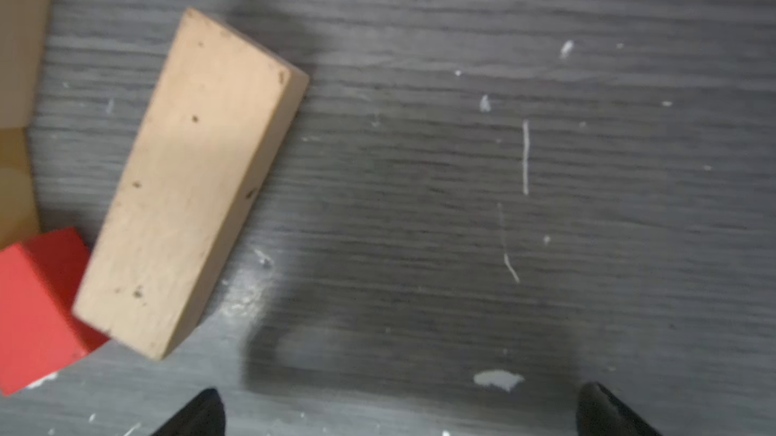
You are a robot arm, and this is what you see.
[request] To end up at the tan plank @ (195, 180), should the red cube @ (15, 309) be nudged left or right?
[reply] Right
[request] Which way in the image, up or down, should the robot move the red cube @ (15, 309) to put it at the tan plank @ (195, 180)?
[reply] Up
